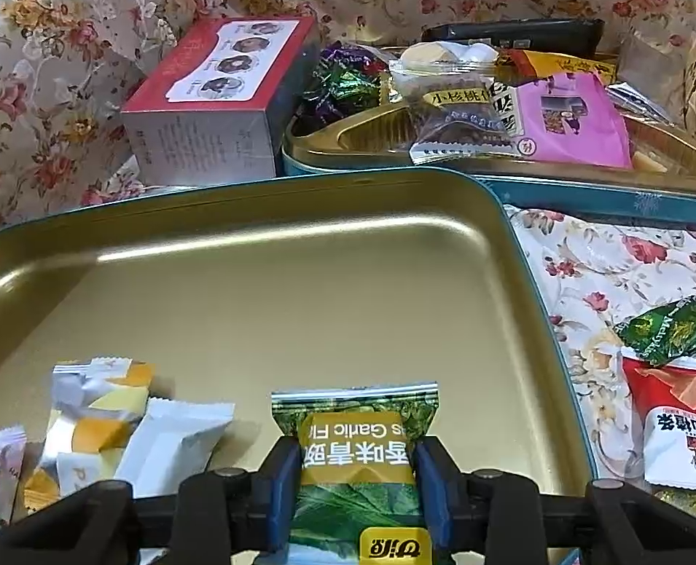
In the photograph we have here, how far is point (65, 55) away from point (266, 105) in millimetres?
140

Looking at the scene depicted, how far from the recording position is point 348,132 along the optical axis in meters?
0.309

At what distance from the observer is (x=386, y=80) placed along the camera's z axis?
32.8cm

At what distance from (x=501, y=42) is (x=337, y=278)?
0.797 ft

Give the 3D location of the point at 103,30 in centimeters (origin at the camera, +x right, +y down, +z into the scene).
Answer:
(-16.5, -17.3, 31.5)

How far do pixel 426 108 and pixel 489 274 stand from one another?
101mm

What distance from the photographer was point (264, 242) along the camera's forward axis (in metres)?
0.293

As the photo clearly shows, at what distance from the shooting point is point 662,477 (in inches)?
6.27

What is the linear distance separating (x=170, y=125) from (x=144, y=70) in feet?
0.270

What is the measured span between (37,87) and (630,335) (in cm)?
35.2

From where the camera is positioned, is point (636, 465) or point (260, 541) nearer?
point (260, 541)

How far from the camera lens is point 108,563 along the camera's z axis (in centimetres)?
6.4

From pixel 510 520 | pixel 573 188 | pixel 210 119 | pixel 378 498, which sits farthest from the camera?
pixel 210 119

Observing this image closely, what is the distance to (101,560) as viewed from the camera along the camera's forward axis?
62 millimetres

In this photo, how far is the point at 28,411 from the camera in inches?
8.78

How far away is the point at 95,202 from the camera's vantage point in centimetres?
37.0

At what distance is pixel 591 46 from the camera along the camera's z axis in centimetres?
36.4

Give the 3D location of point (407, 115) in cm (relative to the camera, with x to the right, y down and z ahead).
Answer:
(3.5, -10.1, 31.8)

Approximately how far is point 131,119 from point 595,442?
30.9 centimetres

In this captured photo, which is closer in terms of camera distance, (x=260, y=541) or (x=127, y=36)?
(x=260, y=541)

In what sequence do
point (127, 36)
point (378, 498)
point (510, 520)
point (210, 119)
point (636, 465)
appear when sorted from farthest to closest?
point (127, 36) → point (210, 119) → point (636, 465) → point (378, 498) → point (510, 520)

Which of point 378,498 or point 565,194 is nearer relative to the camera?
point 378,498

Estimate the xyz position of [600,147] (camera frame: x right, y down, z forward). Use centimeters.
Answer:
(14.4, -8.0, 28.4)
